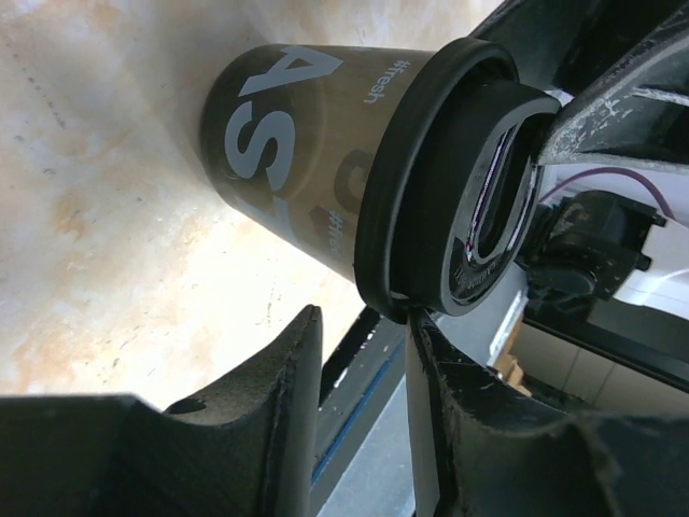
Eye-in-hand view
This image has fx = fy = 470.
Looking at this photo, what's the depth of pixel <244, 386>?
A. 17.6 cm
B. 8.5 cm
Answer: B
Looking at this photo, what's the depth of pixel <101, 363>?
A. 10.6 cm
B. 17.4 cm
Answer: B
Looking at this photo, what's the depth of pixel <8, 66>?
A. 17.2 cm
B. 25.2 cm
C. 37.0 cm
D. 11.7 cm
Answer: D
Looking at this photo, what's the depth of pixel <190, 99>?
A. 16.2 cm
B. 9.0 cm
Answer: A
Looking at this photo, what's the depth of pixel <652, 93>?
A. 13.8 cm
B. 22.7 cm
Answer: A
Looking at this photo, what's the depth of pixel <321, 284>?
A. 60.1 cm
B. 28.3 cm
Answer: B
